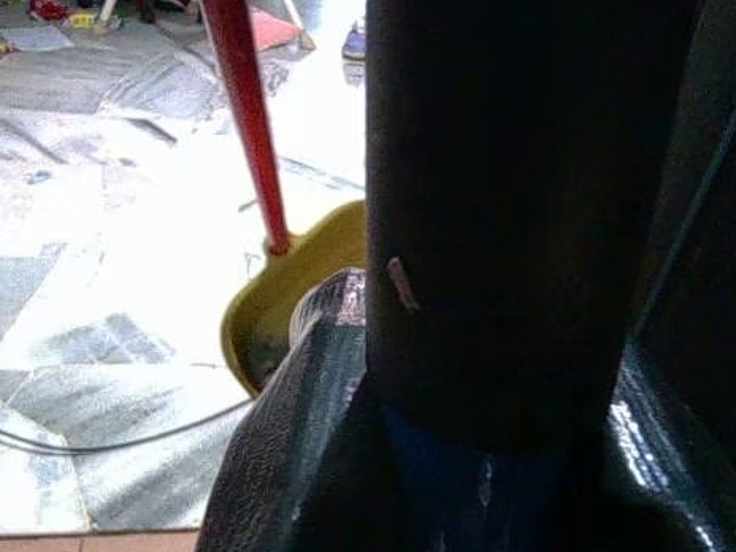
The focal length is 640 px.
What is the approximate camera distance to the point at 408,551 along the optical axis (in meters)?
0.067

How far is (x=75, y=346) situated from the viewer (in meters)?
1.143

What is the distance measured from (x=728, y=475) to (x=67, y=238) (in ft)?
4.891

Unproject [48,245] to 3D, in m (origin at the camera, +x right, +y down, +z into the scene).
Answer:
(-0.667, -0.065, 1.364)

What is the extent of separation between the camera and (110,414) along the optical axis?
1.036 m

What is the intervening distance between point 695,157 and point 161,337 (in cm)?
92.2

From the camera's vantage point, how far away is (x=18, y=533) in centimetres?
87.4

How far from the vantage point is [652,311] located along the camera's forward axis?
2.490 feet

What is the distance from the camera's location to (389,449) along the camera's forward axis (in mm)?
63

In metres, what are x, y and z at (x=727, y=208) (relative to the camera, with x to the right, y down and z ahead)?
(0.390, -0.073, 0.678)

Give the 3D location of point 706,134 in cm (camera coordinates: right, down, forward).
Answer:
(34.3, -14.3, 63.1)

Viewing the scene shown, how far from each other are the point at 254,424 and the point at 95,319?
1.239 meters

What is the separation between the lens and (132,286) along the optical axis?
128.5 centimetres

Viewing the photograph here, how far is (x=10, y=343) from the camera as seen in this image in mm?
1135

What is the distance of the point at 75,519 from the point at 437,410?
98.4cm

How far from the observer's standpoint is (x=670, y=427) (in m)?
0.059
